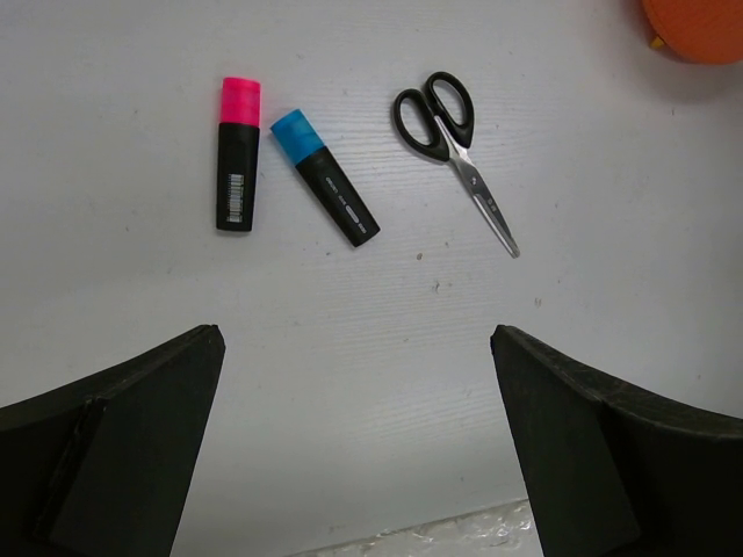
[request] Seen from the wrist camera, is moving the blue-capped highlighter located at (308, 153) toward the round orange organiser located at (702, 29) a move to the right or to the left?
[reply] right
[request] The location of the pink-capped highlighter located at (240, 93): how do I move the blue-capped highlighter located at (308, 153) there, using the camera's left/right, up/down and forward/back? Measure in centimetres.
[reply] 4.5 left / 3.9 up / 0.9 back
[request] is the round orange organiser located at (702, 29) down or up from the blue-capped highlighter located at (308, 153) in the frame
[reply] up
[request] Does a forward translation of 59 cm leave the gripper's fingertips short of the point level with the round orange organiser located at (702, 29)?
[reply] no
